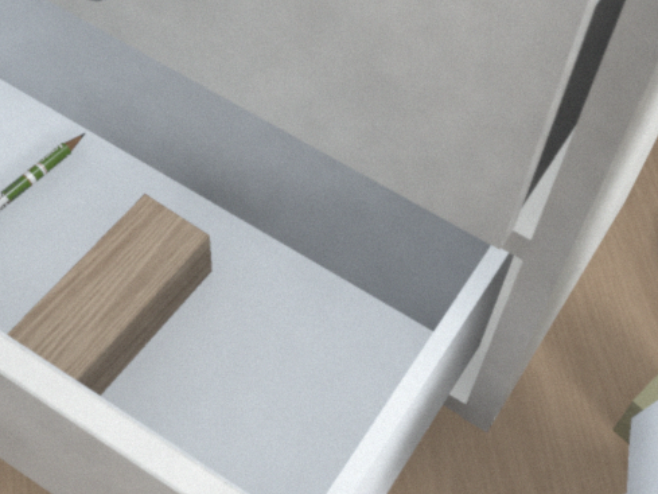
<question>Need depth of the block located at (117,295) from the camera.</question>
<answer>53 cm</answer>
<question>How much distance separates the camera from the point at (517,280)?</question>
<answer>45 cm</answer>
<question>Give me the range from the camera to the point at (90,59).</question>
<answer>57 cm</answer>
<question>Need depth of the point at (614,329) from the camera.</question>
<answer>60 cm</answer>
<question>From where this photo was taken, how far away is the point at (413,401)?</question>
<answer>44 cm</answer>
